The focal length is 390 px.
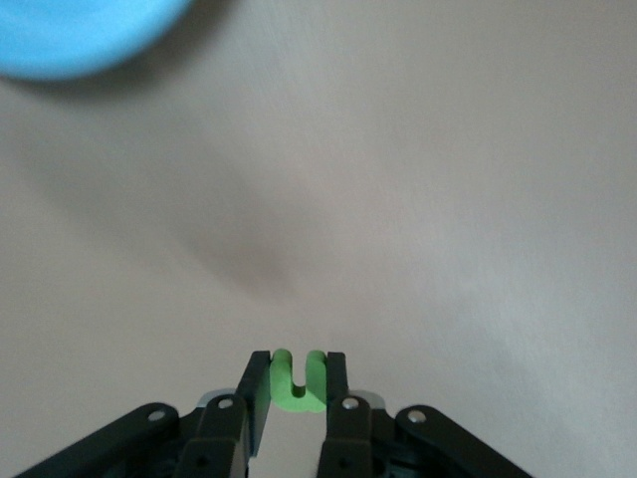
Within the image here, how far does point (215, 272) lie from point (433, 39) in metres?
0.175

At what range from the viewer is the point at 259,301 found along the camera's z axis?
0.230m

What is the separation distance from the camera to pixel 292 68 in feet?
0.668

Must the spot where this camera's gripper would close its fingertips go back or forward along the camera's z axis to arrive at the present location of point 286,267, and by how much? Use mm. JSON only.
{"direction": "forward", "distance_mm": 61}

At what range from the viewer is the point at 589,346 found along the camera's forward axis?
23.0 centimetres

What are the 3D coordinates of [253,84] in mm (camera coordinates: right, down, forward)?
(-37, -85, 206)

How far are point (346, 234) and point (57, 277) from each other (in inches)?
6.91

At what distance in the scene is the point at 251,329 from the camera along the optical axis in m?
0.234

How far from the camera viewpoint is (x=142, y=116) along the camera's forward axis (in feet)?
0.689

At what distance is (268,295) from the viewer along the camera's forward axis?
0.751ft

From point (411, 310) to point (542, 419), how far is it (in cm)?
11.3

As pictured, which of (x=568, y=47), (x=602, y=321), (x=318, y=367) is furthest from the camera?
(x=602, y=321)

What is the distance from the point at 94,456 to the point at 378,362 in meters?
0.171

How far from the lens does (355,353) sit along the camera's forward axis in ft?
0.770

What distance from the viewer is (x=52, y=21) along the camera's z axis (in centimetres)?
19.1

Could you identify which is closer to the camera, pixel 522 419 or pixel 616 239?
pixel 616 239

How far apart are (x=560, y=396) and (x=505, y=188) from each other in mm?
136

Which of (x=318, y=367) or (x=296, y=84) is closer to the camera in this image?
(x=318, y=367)

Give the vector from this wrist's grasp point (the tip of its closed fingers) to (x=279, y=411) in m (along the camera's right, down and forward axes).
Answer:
(-0.017, 0.045, 0.080)

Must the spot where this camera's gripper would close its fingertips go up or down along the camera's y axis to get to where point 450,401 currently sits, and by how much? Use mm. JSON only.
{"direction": "down", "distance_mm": 37}

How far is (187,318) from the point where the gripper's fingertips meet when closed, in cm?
10.0

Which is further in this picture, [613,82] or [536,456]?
[536,456]

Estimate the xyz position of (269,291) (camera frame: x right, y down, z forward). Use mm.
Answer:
(-31, 28, 229)

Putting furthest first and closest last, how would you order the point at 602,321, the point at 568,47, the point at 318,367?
the point at 602,321
the point at 568,47
the point at 318,367

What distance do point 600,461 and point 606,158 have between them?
0.191 metres

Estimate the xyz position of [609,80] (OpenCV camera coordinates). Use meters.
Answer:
(0.151, -0.086, 0.201)

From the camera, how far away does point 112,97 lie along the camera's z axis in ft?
0.683
